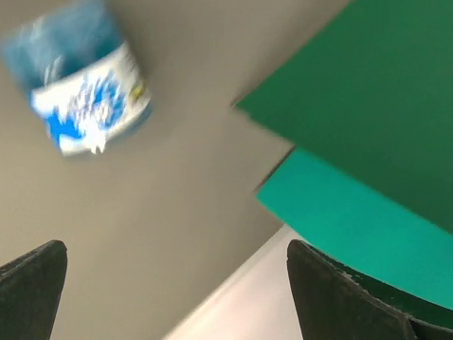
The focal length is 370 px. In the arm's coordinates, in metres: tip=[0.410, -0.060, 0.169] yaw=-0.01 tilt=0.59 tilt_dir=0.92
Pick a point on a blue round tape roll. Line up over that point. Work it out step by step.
Blue round tape roll: at (72, 60)
Spot straight below the gripper: (103, 153)
Offset right in the image ≈ -0.023 m
Offset up in the image ≈ 0.068 m
Image right, in the arm's axes = (cos(yaw), sin(yaw)) = (cos(-0.01), sin(-0.01)) = (1.000, -0.010)
Image up, in the arm's axes = (-sin(yaw), cos(yaw)) = (0.010, 1.000)
Move = offset right · image right + offset up · image up = -0.023 · (1.000, -0.010) + 0.068 · (0.010, 1.000) = (-0.022, 0.068) m
New position = tip + move = (0.410, -0.060) + (-0.022, 0.068) = (0.388, 0.008) m
Distance to move = √((-0.022)² + 0.068²) = 0.071 m
Lined up already (within 0.02 m)? 0.071 ≥ 0.02, so no
